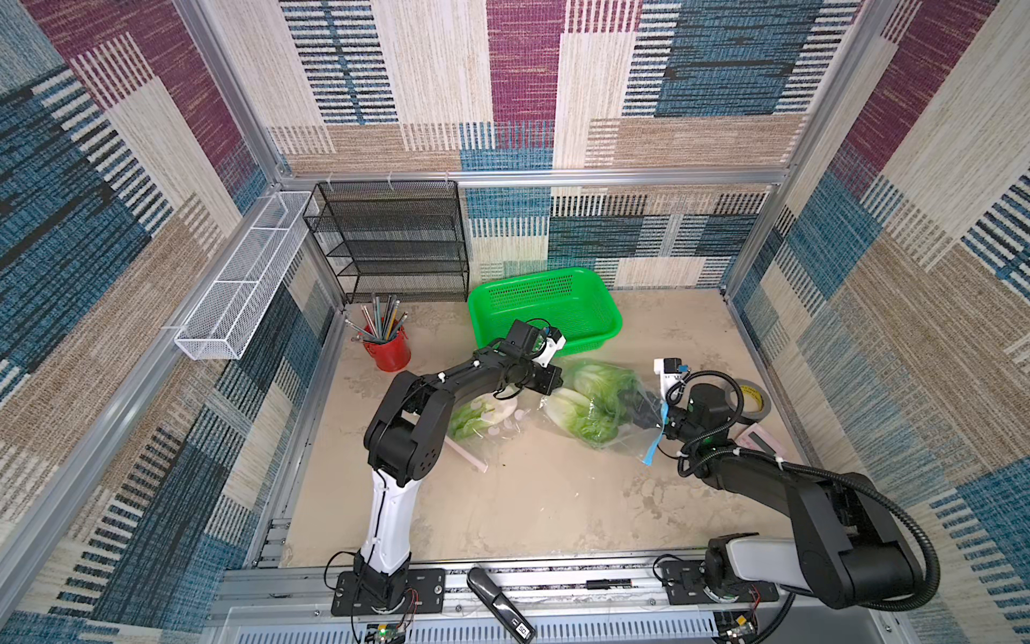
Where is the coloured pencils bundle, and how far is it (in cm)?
(389, 326), 102.4 cm
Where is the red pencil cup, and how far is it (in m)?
(392, 355), 1.060 m
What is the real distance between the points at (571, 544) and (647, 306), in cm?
69.4
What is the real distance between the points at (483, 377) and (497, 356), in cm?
10.3
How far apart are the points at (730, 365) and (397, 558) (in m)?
0.898
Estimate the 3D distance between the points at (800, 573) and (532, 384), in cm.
52.5
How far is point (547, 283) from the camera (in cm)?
116.2
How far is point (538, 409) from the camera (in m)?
0.934
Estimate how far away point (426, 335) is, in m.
1.147
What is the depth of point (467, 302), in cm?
109.3
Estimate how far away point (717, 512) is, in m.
0.836
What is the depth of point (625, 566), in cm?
78.8
